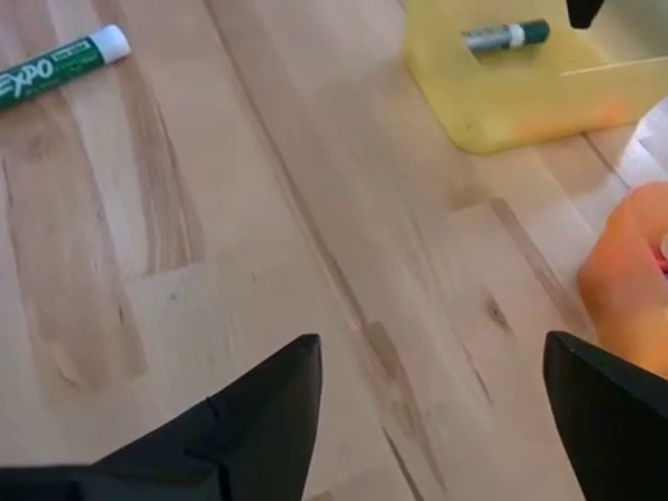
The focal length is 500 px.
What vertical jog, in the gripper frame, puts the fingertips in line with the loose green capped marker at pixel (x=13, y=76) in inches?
2.4 up
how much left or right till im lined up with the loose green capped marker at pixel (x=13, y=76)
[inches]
8.8 left
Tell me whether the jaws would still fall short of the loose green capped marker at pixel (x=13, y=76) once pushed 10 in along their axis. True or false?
false
